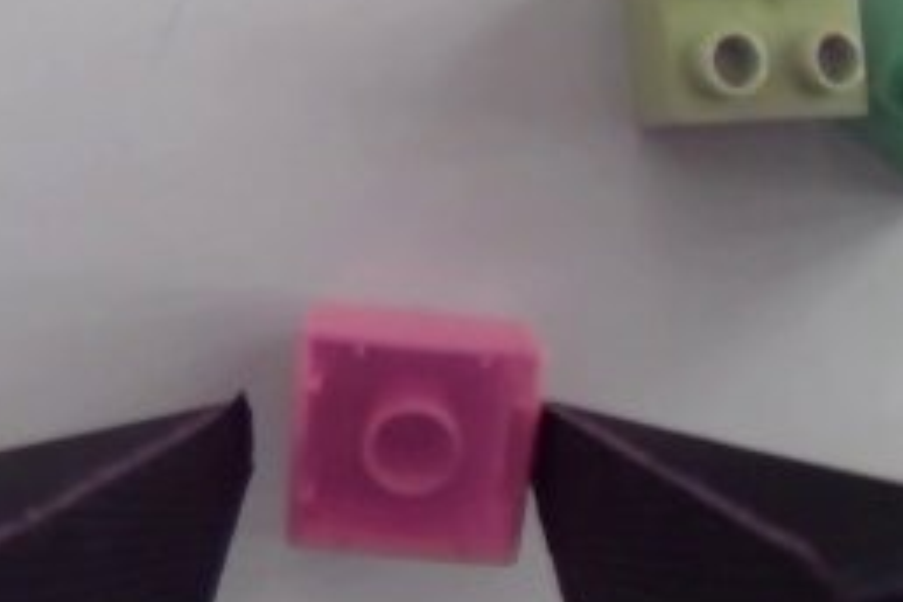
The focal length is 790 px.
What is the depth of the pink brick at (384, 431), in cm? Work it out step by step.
Actual span ≈ 3.1 cm
Opposite edges: (296, 423), (530, 445)
Span in the image = √((530 - 296)² + (445 - 423)²) = 235 px
Depth = focal length · actual span / span in the image = 790 · 3.1 / 235 = 10.4 cm
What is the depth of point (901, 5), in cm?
10.1
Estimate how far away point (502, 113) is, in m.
0.12
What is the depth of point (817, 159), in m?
0.12
